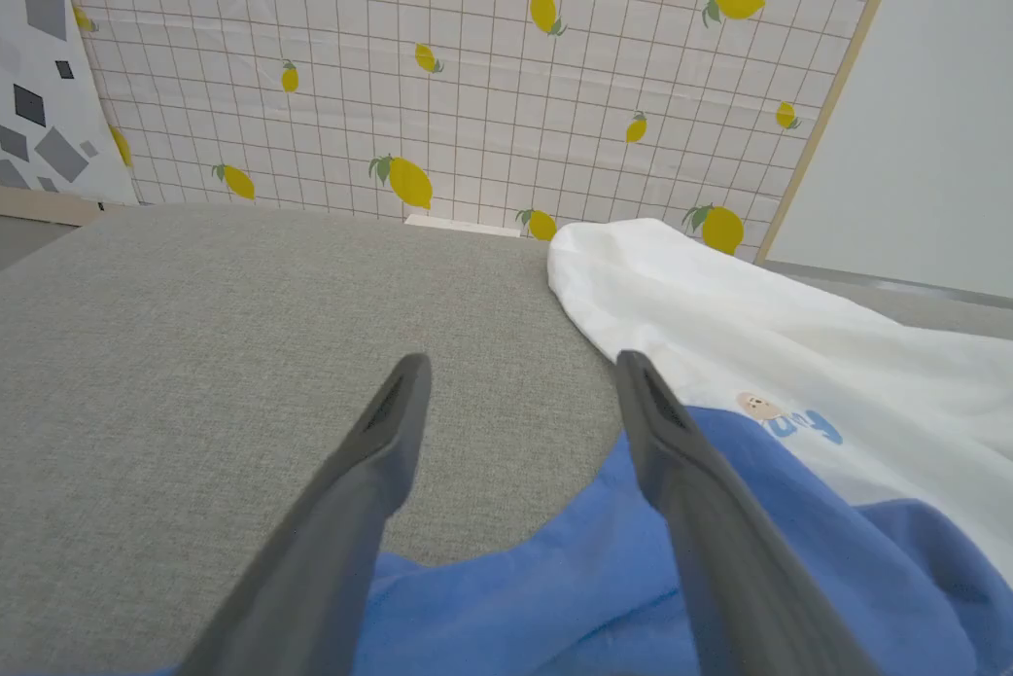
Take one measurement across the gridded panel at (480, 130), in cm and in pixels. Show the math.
True span ≈ 123.9 cm
Opposite edges: (120, 130), (821, 130)
Apparent span = 821 − 120 = 701 px
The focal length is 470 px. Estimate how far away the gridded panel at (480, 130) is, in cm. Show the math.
Distance from the camera = focal length × true span ÷ apparent span = 470 × 123.9 ÷ 701 = 83.1 cm
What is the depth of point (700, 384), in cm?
24.6
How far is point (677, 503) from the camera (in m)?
0.075
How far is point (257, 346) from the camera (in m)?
0.247
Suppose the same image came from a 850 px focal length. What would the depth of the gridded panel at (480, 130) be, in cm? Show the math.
Distance from the camera = focal length × true span ÷ apparent span = 850 × 123.9 ÷ 701 = 150.2 cm
